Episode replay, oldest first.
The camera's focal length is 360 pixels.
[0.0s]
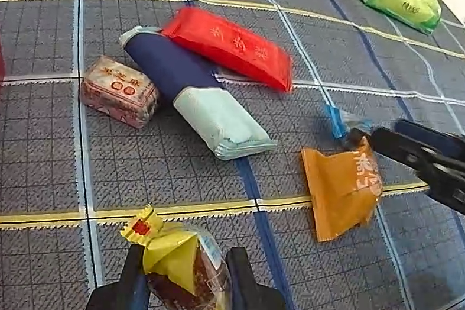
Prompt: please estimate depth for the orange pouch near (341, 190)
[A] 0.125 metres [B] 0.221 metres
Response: [B] 0.221 metres

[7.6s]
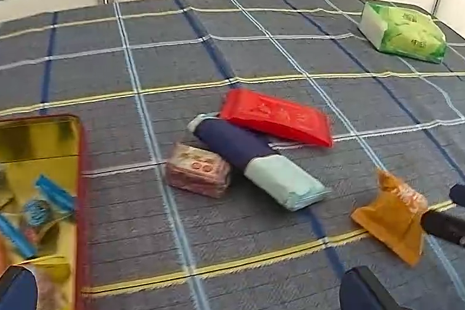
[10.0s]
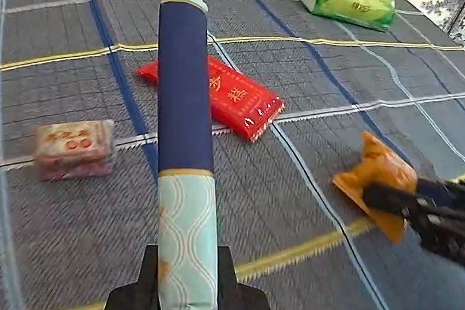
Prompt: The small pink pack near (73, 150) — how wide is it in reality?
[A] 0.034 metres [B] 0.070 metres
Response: [A] 0.034 metres

